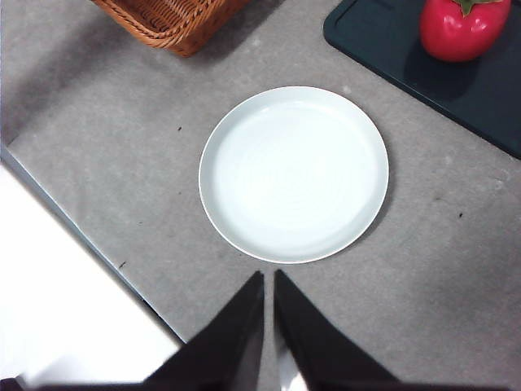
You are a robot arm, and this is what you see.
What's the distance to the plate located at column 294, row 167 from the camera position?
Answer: From the look of it, the plate located at column 294, row 167 is 37.4 centimeters from the camera.
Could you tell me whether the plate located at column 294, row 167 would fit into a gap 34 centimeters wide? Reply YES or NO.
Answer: YES.
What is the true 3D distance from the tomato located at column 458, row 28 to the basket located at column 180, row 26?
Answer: Measured in 3D, the distance from the tomato located at column 458, row 28 to the basket located at column 180, row 26 is 26.6 centimeters.
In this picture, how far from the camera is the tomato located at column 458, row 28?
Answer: Relative to the camera, the tomato located at column 458, row 28 sits at a depth of 32.9 centimeters.
